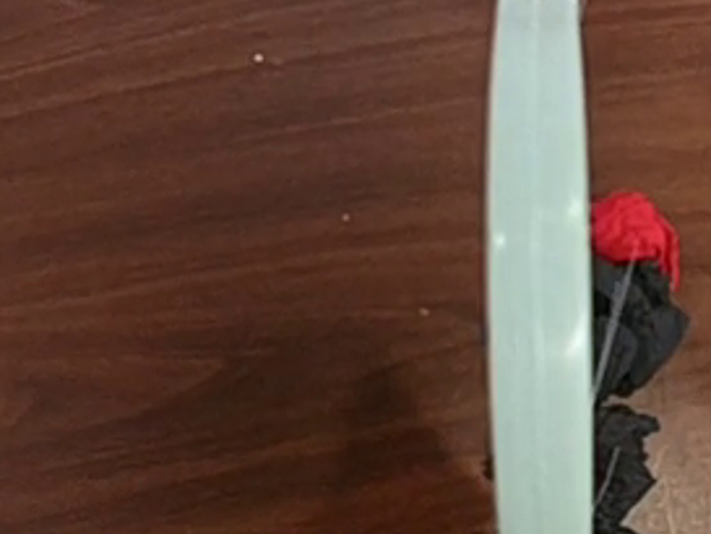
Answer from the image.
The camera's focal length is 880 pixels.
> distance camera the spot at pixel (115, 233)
34.1 cm
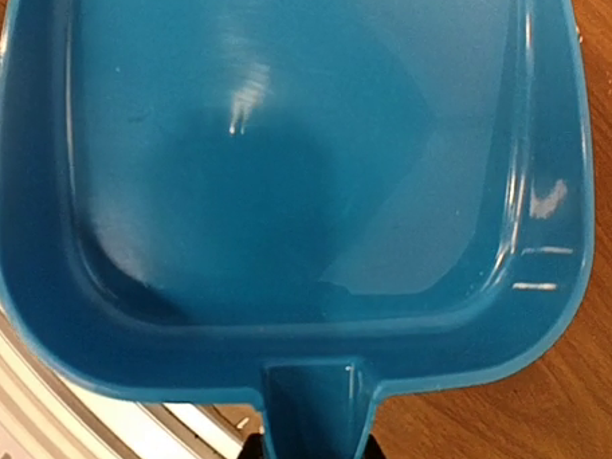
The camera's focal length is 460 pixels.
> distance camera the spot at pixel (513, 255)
10.1 cm
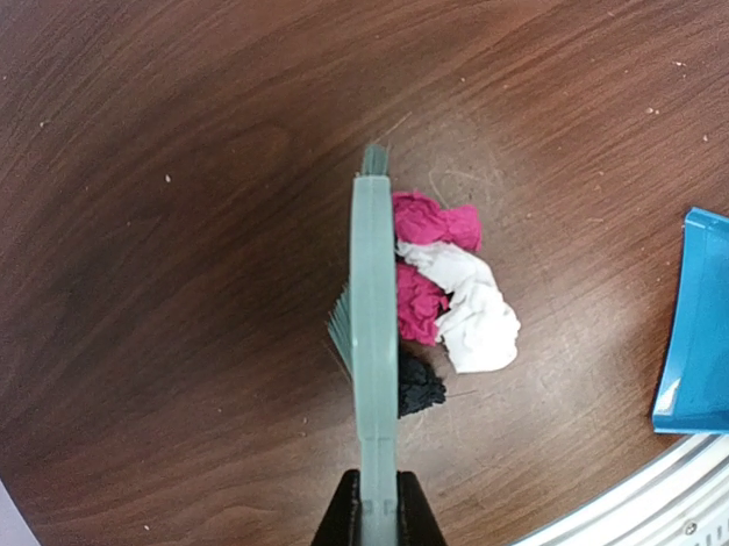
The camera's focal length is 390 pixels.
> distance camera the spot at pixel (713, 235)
16.4 cm
